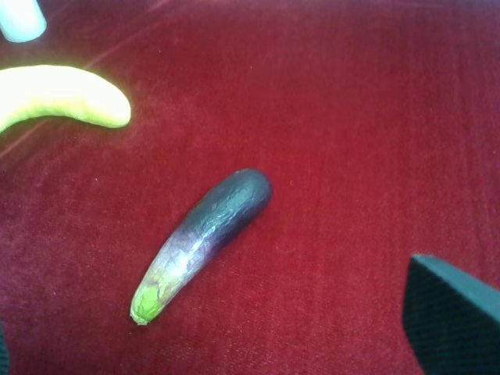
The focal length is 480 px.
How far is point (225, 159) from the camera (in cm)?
44.4
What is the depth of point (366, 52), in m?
0.517
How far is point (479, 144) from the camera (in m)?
0.442
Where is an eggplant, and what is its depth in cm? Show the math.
Location: (204, 238)
Endpoints: (130, 306), (262, 174)
Size in the image = sqrt((262 - 130)^2 + (306 - 174)^2) = 187 px
True size ≈ 14.6 cm
Depth = focal length * true size / size in the image = 480 * 14.6 / 187 = 37.5 cm
